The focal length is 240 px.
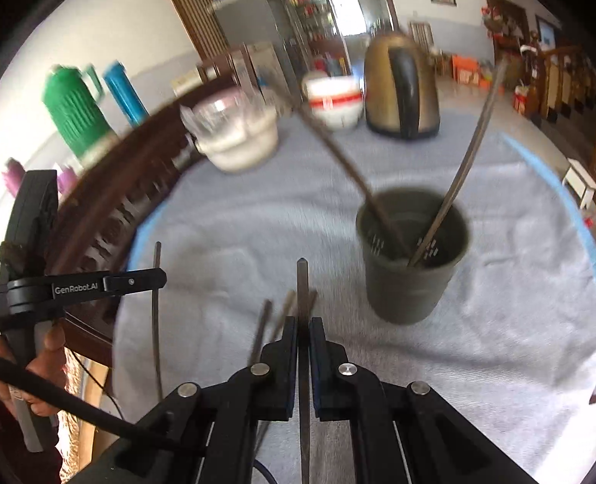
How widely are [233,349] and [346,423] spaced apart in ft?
0.450

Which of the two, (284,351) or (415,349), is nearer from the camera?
(284,351)

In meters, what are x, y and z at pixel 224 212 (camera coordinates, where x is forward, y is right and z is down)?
(0.384, -0.125, -0.051)

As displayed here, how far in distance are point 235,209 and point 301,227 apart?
135 millimetres

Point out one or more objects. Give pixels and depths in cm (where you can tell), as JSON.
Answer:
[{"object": "dark green cup", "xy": [408, 287], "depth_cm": 14.1}, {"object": "red-striped white bowl", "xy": [335, 101], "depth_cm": 39.2}, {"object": "dark wooden rail", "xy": [116, 190], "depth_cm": 39.3}, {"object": "gold kettle", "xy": [402, 92], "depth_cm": 27.9}, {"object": "dark chopstick", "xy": [302, 287]}]

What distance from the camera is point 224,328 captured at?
24.2 centimetres

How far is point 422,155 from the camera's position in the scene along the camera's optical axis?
34.4 cm

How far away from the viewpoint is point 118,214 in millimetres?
411

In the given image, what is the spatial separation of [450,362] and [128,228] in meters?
0.608

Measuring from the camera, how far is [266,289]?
0.856 ft

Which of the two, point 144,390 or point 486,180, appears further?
point 486,180

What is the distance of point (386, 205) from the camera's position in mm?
176

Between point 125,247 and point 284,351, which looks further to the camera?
point 125,247

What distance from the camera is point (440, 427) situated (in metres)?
0.044

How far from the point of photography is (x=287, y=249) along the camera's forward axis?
0.951ft

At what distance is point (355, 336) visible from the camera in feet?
0.655

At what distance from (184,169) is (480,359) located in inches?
28.54

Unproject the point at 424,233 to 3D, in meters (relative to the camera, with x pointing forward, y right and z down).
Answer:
(0.166, 0.099, -0.008)
